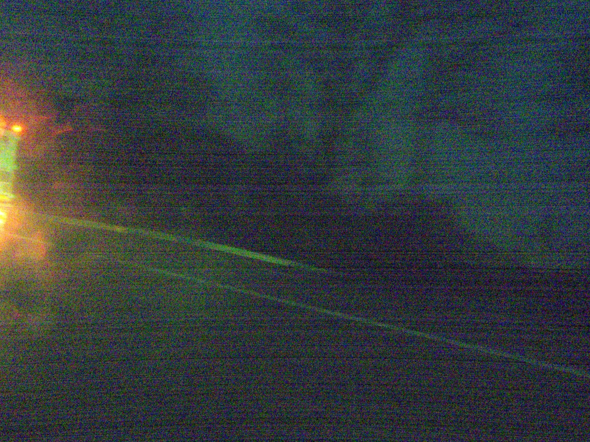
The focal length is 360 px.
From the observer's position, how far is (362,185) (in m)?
37.8

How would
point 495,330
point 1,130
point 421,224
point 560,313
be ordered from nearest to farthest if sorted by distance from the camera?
1. point 495,330
2. point 1,130
3. point 560,313
4. point 421,224

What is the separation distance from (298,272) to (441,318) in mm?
10742

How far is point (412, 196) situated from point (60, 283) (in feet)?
68.4

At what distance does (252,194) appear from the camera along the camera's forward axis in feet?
81.1

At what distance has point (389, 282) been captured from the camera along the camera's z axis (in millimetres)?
19660

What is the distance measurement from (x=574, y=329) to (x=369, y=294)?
342 inches

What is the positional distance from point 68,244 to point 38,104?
505cm

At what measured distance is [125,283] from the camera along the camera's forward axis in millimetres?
7580

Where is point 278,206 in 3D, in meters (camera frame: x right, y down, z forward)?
(-1.12, -0.95, 25.20)

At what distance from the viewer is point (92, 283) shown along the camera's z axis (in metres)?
7.13

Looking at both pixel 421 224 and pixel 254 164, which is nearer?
pixel 421 224

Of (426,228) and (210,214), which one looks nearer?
(426,228)

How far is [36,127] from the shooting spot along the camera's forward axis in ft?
44.4

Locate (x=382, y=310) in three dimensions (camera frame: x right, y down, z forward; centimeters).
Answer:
(200, 197, 824)

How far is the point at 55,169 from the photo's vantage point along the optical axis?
45.7 ft

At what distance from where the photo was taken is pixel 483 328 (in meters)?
7.88

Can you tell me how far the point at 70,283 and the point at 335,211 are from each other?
19441 mm

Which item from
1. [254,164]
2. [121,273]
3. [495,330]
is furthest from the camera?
[254,164]

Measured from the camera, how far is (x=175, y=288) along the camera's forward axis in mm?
7717

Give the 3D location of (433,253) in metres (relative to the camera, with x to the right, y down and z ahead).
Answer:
(8.35, 1.89, 21.97)

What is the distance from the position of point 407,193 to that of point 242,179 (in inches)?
436

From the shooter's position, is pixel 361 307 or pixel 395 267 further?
pixel 395 267
